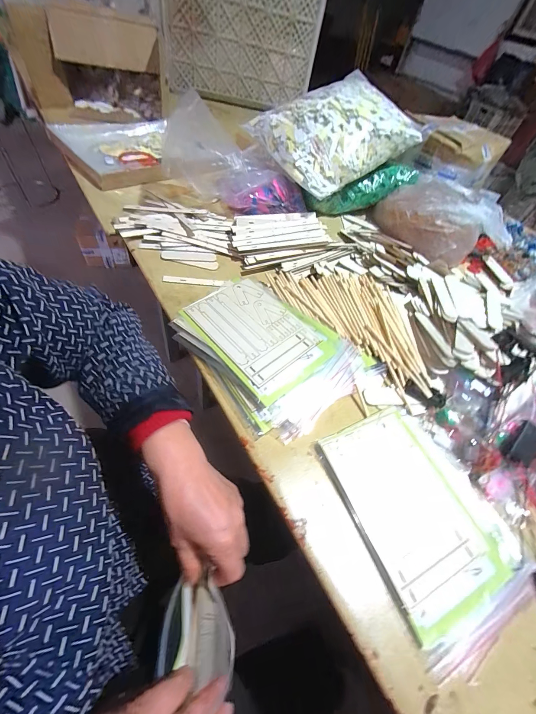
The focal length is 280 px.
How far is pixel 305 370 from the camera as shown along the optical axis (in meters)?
0.391

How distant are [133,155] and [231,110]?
2.421ft

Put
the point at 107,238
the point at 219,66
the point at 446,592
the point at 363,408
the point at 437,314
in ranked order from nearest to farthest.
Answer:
the point at 446,592 < the point at 363,408 < the point at 437,314 < the point at 219,66 < the point at 107,238

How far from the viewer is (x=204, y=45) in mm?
1034

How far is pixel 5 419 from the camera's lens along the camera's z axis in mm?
166

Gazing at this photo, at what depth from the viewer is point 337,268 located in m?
0.562

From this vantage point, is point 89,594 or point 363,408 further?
point 363,408

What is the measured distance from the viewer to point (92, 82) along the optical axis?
0.887 metres

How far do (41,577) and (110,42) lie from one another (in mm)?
1291

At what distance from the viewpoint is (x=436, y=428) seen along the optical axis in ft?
1.345

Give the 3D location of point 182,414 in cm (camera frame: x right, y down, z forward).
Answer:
(-9.4, 6.4, 30.8)

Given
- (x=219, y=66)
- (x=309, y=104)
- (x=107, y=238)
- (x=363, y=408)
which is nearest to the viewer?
(x=363, y=408)

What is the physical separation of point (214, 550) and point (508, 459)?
1.268 ft

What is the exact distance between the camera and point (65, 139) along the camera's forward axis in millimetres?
760

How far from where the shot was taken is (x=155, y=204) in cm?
62.9

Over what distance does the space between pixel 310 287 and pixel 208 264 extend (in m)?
0.206

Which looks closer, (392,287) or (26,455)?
(26,455)

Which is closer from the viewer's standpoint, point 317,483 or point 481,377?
point 317,483

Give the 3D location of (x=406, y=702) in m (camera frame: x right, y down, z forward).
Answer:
(0.121, 0.303, 0.243)

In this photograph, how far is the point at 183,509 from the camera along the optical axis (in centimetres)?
26.7

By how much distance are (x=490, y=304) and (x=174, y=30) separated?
4.832 feet

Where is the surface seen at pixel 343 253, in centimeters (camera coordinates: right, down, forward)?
(16.9, -23.2, 62.0)

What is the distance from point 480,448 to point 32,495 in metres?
0.482
